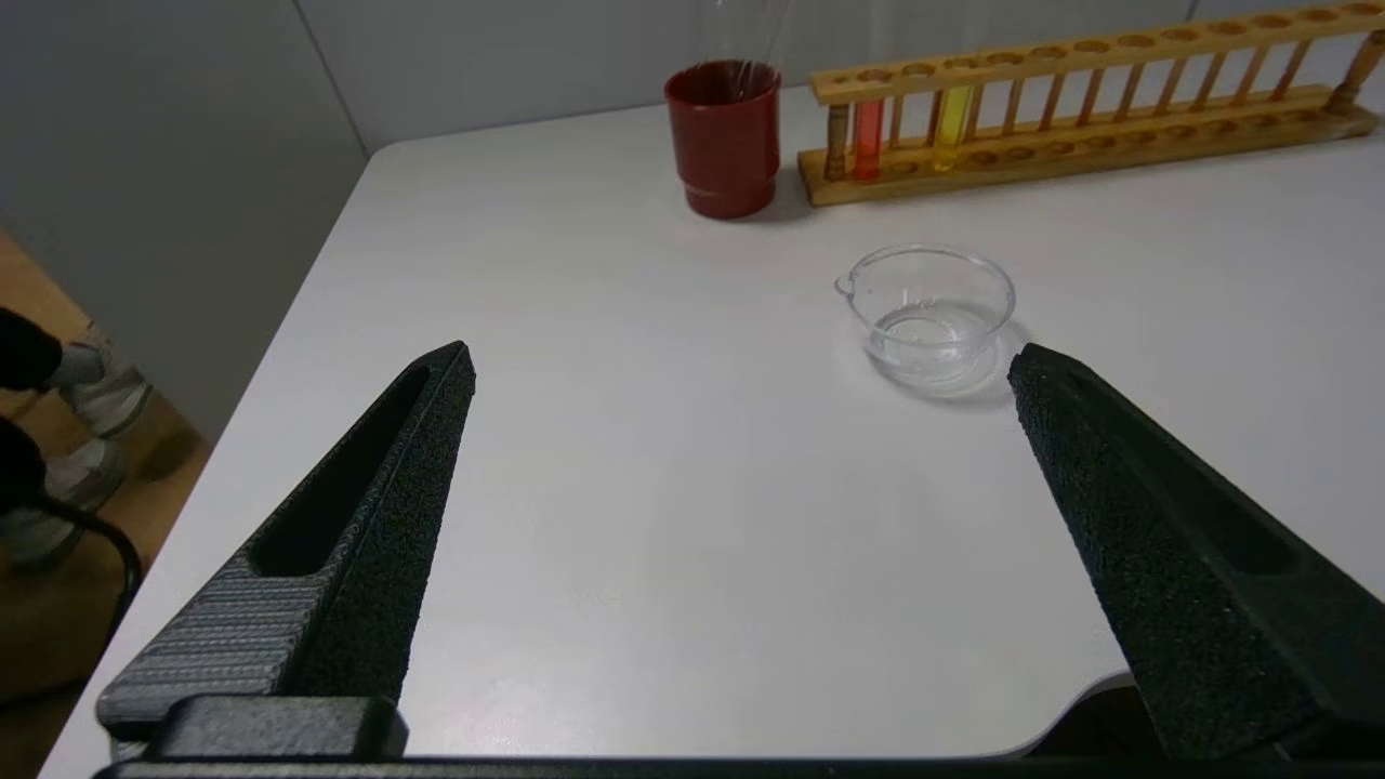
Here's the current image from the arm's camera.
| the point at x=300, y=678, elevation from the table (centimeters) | 22.4 |
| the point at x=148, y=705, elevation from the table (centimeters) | 22.8 |
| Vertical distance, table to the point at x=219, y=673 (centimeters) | 22.7 |
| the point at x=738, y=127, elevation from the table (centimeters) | 6.8 |
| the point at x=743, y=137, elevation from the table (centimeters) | 6.0 |
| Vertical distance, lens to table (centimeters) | 28.7 |
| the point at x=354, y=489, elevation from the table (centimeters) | 22.0 |
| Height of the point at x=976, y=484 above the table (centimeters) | 0.0 |
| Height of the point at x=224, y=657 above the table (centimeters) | 22.7 |
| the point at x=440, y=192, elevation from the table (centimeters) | 0.0 |
